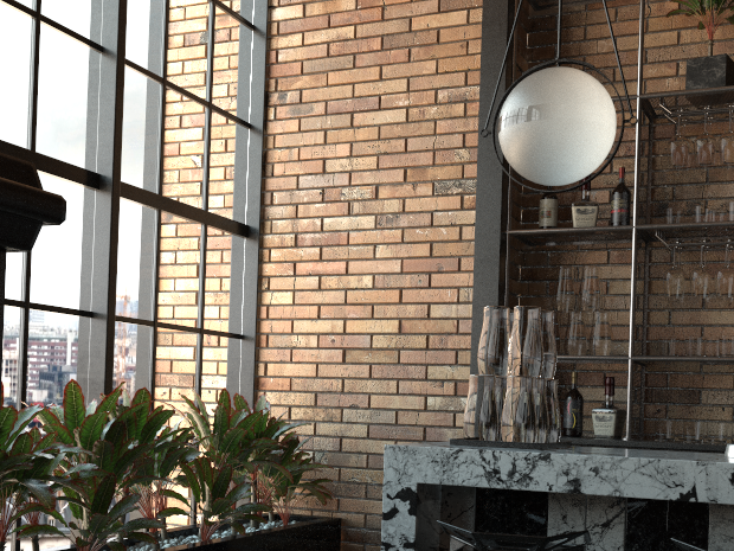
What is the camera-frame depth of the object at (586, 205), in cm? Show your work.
Edge pixels: (585, 180), (585, 229)
True size across the line of sight ≈ 22.1 cm
Size in pixels = 229 − 180 = 49 px
Focal length ≈ 1050 px
Distance from the camera = focal length × true size / size in pixels = 1050 × 22.1 / 49 = 473.6 cm
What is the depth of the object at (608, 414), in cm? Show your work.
Edge pixels: (610, 375), (606, 438)
True size across the line of sight ≈ 28.2 cm
Size in pixels = √((610 − 606)² + (438 − 375)²) = 63 px
Distance from the camera = focal length × true size / size in pixels = 1050 × 28.2 / 63 = 470.0 cm
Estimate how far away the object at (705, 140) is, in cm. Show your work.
Edge pixels: (705, 106), (708, 165)
True size across the line of sight ≈ 25.4 cm
Size in pixels = √((708 − 705)² + (165 − 106)²) = 59 px
Distance from the camera = focal length × true size / size in pixels = 1050 × 25.4 / 59 = 452.0 cm
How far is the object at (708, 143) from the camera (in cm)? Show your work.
Edge pixels: (708, 112), (707, 167)
True size across the line of sight ≈ 24.5 cm
Size in pixels = √((708 − 707)² + (167 − 112)²) = 55 px
Distance from the camera = focal length × true size / size in pixels = 1050 × 24.5 / 55 = 467.7 cm
